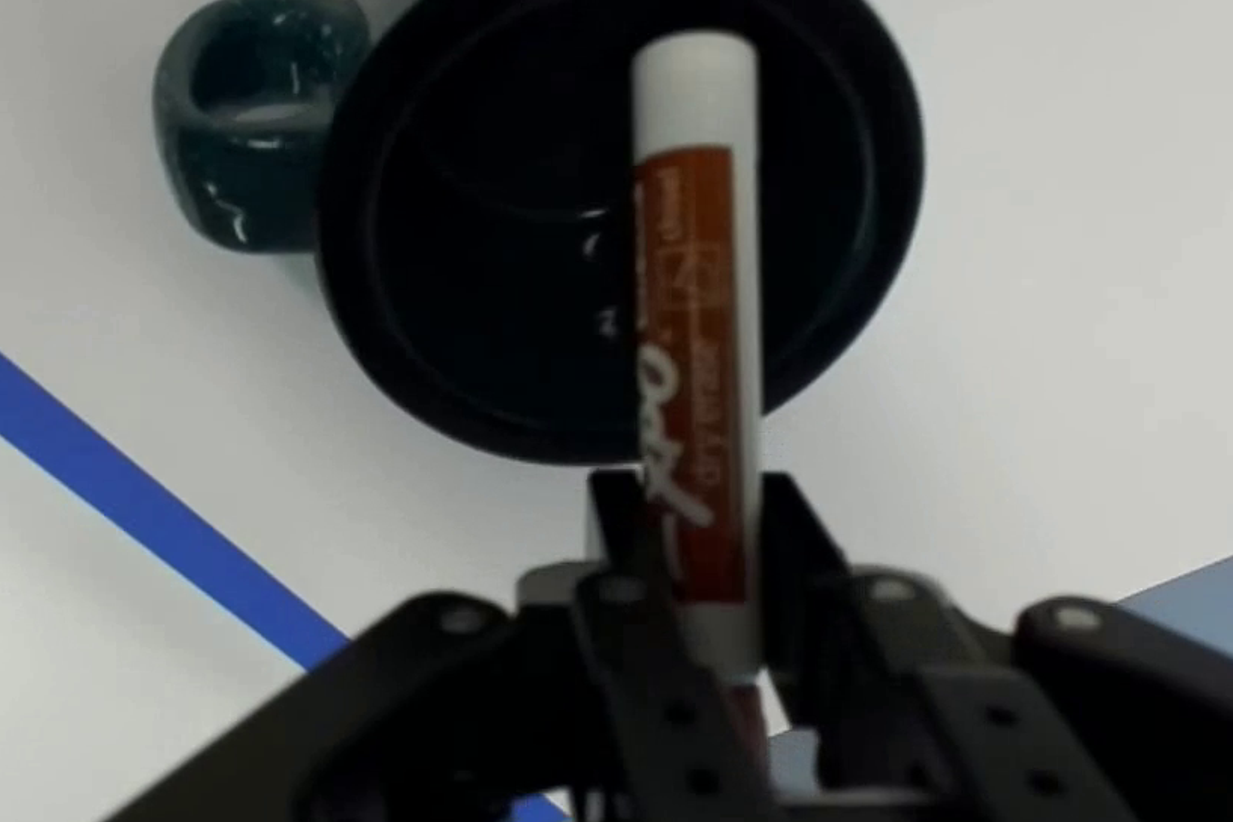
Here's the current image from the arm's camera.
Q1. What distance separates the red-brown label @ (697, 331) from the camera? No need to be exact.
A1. Close to 15 cm.

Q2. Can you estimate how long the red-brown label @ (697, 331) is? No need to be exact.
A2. Best guess, 6 cm.

